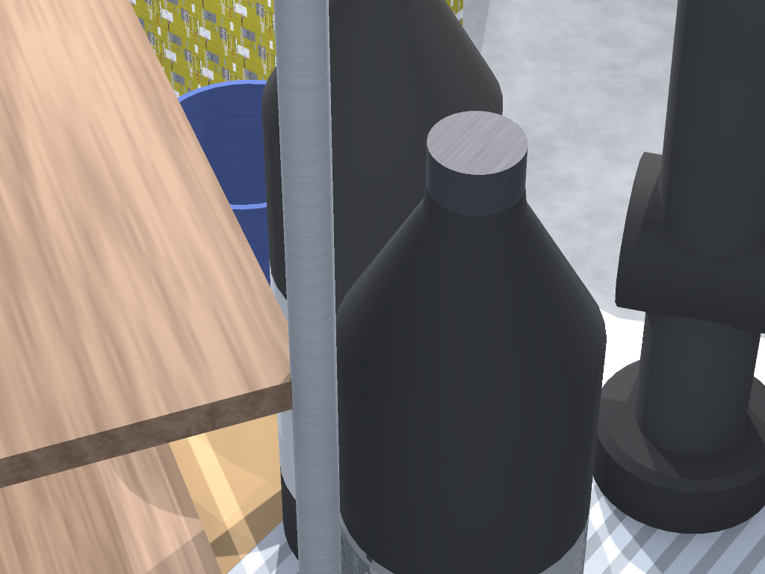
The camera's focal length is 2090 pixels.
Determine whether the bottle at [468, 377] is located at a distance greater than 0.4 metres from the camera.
Yes.
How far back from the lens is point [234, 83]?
About 0.966 metres.
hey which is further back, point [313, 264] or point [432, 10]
Point [432, 10].
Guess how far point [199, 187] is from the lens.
About 0.681 metres.
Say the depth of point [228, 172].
About 0.999 metres.
